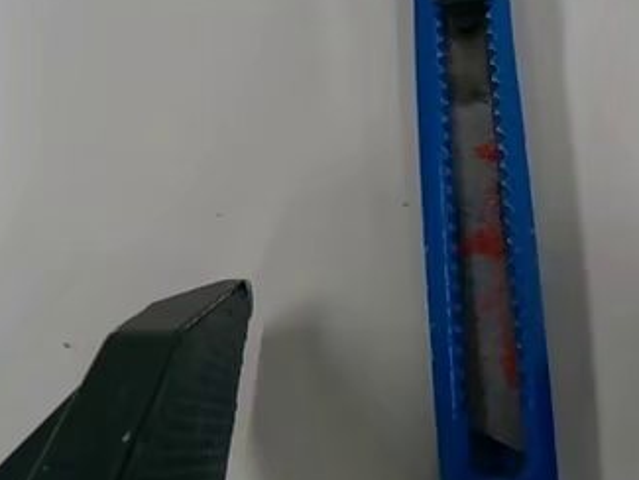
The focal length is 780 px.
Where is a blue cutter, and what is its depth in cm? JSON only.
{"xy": [492, 390], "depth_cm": 10.2}
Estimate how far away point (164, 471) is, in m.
0.070
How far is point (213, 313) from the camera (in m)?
0.090
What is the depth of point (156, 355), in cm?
7.3
